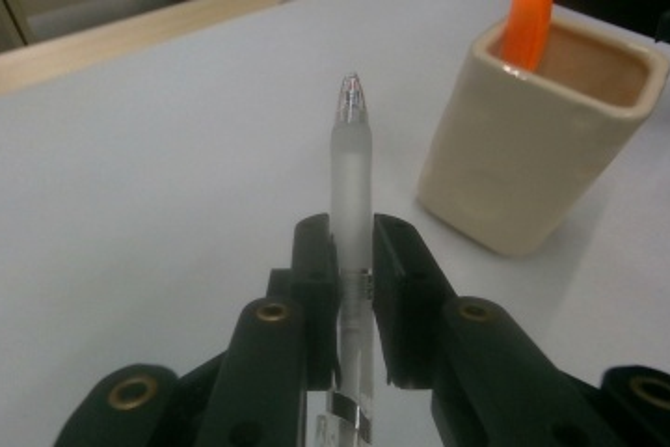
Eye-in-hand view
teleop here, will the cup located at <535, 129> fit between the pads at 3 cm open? no
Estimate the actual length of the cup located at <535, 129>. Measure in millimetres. approximately 127 mm
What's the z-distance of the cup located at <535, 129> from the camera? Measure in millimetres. approximately 184 mm
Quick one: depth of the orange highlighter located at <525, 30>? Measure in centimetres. approximately 20.0 cm
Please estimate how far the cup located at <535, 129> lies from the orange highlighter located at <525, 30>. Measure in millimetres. approximately 56 mm
